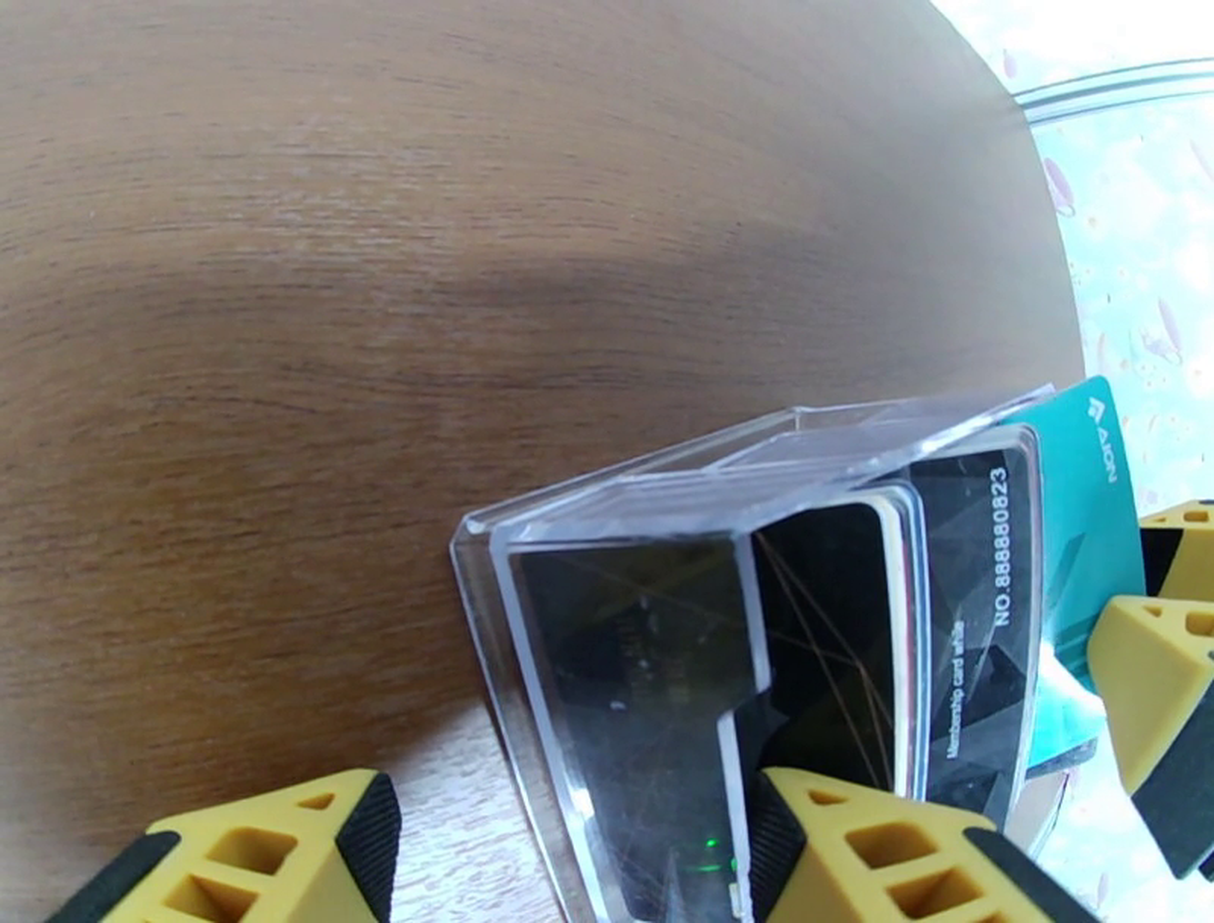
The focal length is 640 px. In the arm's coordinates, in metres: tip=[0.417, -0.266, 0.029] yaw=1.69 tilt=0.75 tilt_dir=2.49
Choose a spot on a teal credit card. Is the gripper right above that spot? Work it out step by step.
Teal credit card: at (1093, 550)
Where the gripper would land: (568, 774)
Offset right in the image: about 0.089 m
Offset up in the image: about 0.035 m
Image right, in the arm's axes = (cos(yaw), sin(yaw)) = (cos(1.69), sin(1.69)) = (-0.119, 0.993)
Image up, in the arm's axes = (-sin(yaw), cos(yaw)) = (-0.993, -0.119)
Move = offset right * image right + offset up * image up = 0.089 * (-0.119, 0.993) + 0.035 * (-0.993, -0.119) = (-0.045, 0.084) m
Target = tip + move = (0.417, -0.266) + (-0.045, 0.084) = (0.372, -0.182) m
Length of the move = sqrt((-0.045)^2 + 0.084^2) = 0.095 m
Lined up (within 0.02 m)? 0.095 >= 0.02, so no
